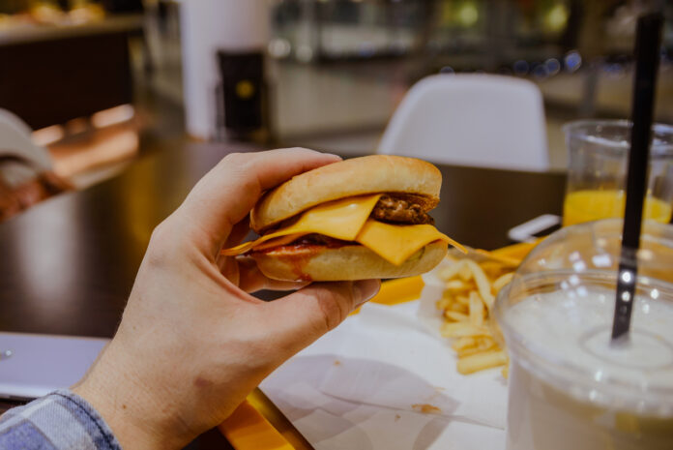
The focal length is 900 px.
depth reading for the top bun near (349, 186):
42.3 cm
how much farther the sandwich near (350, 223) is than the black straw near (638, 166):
6.7 cm
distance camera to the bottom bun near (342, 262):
42.4 cm
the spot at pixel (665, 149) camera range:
56.5 cm
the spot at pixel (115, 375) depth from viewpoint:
39.6 cm
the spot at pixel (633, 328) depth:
35.5 cm
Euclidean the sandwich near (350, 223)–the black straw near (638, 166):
13.2 cm
